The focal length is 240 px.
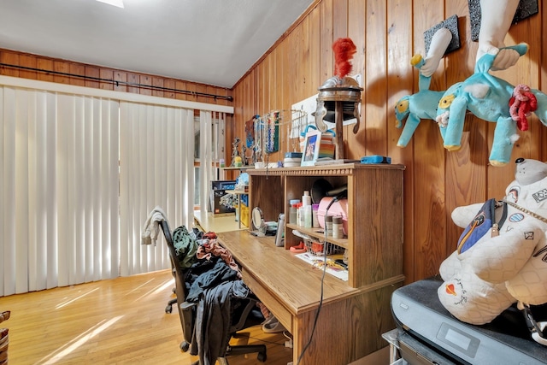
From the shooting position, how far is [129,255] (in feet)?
9.25

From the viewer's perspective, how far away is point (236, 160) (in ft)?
9.18

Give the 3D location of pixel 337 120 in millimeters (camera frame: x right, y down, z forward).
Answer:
(321, -314, 1204)

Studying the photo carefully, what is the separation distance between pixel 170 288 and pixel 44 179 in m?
1.70

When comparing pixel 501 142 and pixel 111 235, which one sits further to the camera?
pixel 111 235

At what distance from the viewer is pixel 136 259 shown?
9.34ft

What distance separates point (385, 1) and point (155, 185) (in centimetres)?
279

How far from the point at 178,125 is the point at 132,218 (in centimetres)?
124

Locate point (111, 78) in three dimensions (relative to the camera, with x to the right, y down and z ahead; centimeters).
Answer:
(-186, -120, 275)

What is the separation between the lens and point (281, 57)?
2066 mm

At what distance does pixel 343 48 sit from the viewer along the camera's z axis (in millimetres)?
1147

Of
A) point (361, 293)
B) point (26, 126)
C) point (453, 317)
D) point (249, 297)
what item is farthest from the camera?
point (26, 126)

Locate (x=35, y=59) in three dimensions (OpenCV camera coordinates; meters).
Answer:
(-2.45, -1.27, 2.46)

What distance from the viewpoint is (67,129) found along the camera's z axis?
2.52 m

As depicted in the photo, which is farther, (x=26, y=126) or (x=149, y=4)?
(x=26, y=126)

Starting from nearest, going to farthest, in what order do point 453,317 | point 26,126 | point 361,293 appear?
point 453,317 → point 361,293 → point 26,126

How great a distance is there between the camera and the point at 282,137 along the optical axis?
2.07 metres

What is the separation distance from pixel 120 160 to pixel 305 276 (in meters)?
2.64

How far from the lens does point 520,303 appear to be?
549 millimetres

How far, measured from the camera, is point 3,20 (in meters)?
1.91

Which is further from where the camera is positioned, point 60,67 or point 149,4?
point 60,67

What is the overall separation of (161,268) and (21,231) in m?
1.39

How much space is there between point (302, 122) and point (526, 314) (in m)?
1.50
